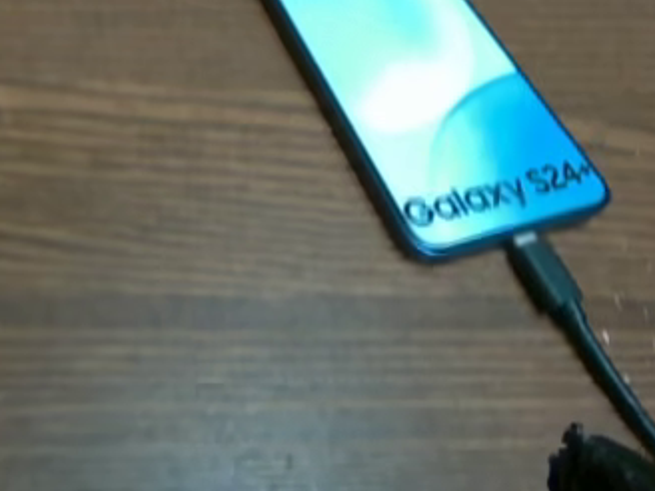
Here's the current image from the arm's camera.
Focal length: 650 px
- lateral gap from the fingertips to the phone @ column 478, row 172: 0.066 meters to the right
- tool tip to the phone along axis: 0.113 meters
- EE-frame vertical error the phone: 0.003 meters up
